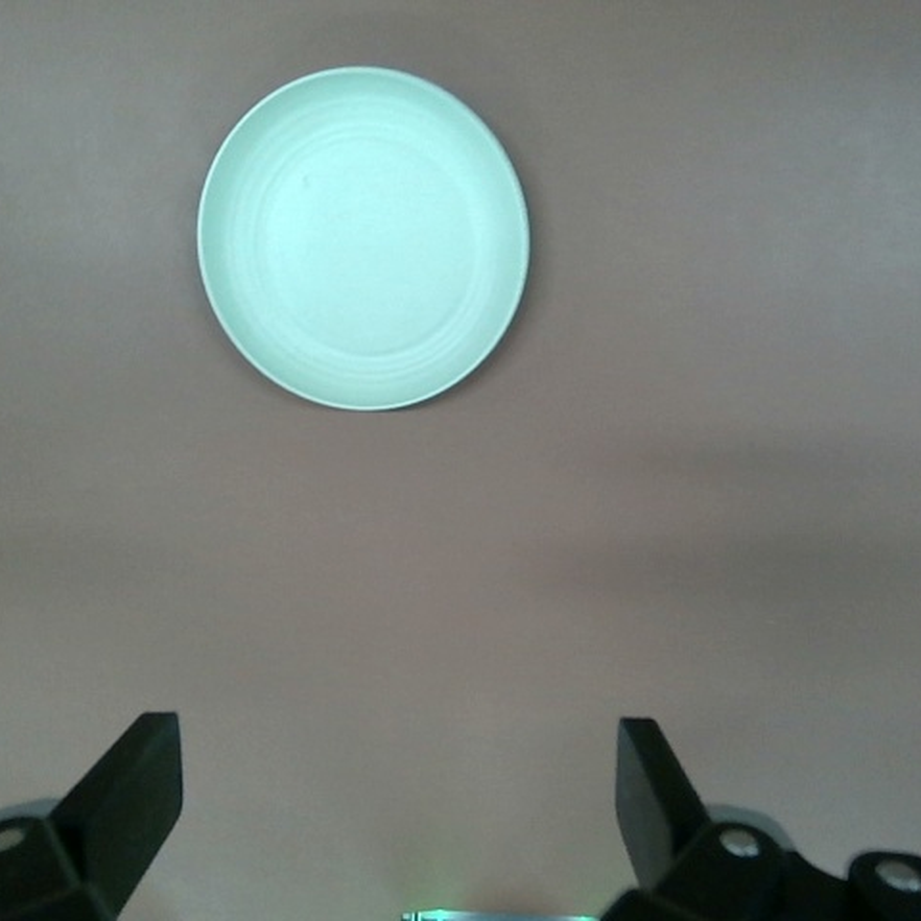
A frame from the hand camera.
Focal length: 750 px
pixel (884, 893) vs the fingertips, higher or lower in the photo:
lower
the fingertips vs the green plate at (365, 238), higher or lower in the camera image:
lower
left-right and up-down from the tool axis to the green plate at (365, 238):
5.0 centimetres left, 17.6 centimetres up
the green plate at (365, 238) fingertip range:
42.7 centimetres
